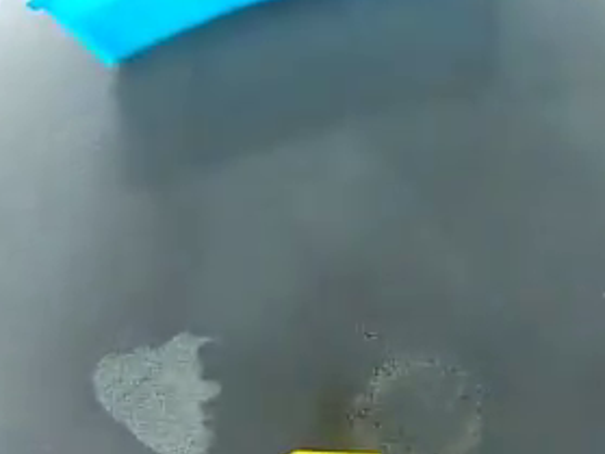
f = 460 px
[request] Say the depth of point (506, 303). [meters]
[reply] roughly 0.139 m
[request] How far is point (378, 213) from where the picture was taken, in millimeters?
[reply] roughly 162 mm
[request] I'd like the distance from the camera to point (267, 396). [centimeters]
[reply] roughly 15.3 cm
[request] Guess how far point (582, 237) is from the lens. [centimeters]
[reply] roughly 13.8 cm
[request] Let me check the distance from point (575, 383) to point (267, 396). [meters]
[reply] roughly 0.107 m
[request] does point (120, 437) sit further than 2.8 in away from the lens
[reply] yes
